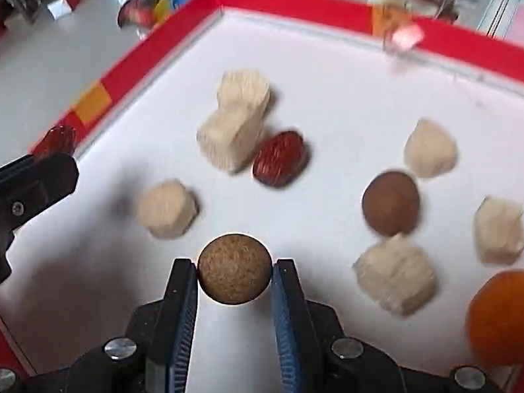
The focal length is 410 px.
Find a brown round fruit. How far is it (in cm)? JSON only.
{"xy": [234, 268], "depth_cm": 11.5}
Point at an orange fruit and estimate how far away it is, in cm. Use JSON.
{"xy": [511, 325], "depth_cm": 9.6}
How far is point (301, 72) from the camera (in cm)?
23.0
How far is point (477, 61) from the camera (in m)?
0.182
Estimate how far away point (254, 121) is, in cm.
18.6
